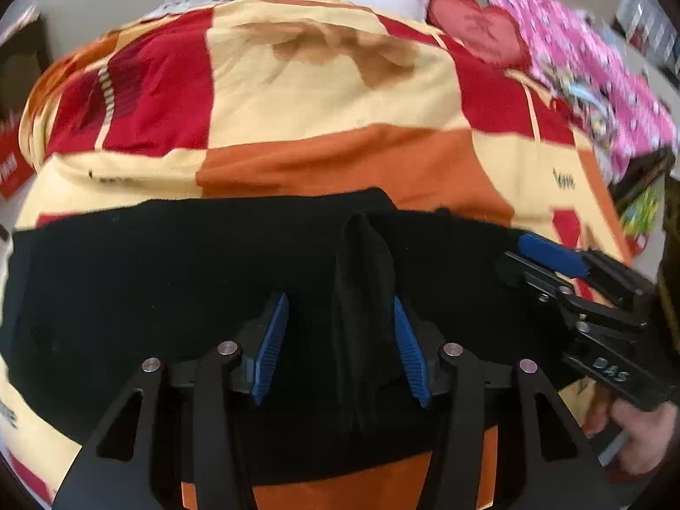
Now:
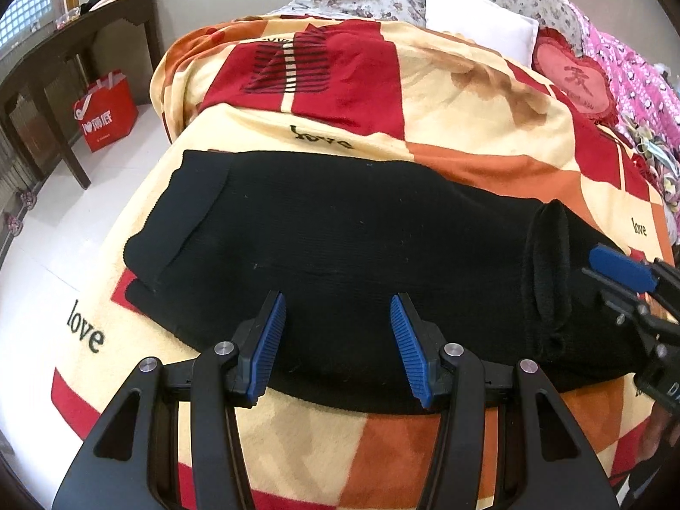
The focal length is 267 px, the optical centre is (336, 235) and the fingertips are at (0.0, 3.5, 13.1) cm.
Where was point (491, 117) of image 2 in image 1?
[330, 84]
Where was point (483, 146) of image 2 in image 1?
[316, 125]
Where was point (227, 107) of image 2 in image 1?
[56, 159]
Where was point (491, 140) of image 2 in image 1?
[328, 115]
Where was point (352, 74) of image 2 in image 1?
[159, 83]
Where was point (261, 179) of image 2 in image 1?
[46, 256]
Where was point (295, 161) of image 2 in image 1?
[67, 228]
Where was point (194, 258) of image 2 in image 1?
[21, 348]
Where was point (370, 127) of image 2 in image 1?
[170, 144]
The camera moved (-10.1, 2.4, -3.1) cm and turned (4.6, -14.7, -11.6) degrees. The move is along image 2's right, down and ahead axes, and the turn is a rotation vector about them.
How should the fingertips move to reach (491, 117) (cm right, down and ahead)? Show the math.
Same point in image 1: (330, 84)
Lens distortion: too large to triangulate
Estimated depth ≈ 24.3 cm
Right of the camera ≈ 17.6 cm
Down from the camera ≈ -13.5 cm
Offset = (right, down, depth) - fingertips = (17.6, -13.5, 24.3) - (0.0, 3.5, 13.1) = (17.6, -17.0, 11.2) cm
Would closing now pinch that exact spot? no
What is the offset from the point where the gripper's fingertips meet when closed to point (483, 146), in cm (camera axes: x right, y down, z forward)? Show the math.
Same point in image 1: (316, 125)
Lens distortion: too large to triangulate
Estimated depth ≈ 23.9 cm
Right of the camera ≈ 15.5 cm
Down from the camera ≈ -9.4 cm
Offset = (right, down, depth) - fingertips = (15.5, -9.4, 23.9) - (0.0, 3.5, 13.1) = (15.5, -12.9, 10.8) cm
Would closing now pinch that exact spot? no
